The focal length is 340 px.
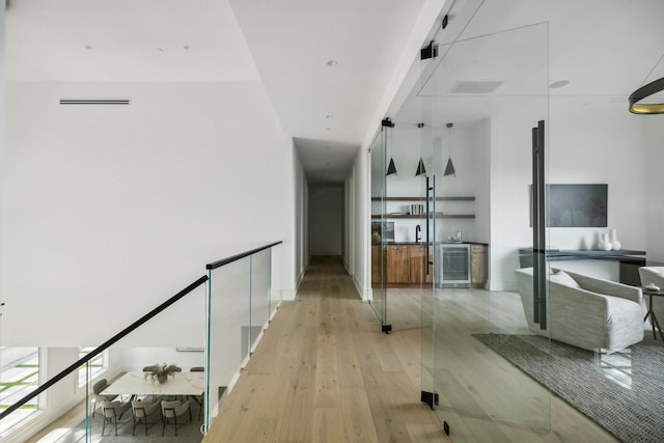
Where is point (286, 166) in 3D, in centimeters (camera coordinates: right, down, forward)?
(-74, -90, 553)

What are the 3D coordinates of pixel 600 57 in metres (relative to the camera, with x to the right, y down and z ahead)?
(0.94, -0.57, 1.18)

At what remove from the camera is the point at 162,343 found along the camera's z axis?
17.6ft

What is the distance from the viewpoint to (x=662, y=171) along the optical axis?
85 cm

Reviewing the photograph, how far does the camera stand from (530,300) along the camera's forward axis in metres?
1.54

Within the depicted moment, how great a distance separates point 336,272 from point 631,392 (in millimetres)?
7343

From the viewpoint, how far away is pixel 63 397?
24.9ft

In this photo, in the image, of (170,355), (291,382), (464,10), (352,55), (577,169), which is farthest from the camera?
(170,355)

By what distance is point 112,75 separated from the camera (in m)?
5.28

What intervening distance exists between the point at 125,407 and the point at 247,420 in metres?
6.94

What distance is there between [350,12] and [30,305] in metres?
6.42

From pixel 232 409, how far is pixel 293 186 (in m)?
3.84

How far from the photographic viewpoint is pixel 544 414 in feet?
5.06

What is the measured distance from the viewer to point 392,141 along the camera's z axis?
4023 mm

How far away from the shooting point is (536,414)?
1551mm

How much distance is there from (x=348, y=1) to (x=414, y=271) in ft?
15.4

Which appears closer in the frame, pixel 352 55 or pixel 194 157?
pixel 352 55

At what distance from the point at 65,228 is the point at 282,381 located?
4948 millimetres

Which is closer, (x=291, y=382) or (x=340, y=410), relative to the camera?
(x=340, y=410)

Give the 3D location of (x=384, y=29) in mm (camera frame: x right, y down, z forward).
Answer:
(408, -1494, 2619)

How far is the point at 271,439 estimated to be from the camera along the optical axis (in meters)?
1.84

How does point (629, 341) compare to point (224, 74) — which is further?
point (224, 74)

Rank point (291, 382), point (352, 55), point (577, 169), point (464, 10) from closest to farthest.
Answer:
1. point (577, 169)
2. point (464, 10)
3. point (291, 382)
4. point (352, 55)
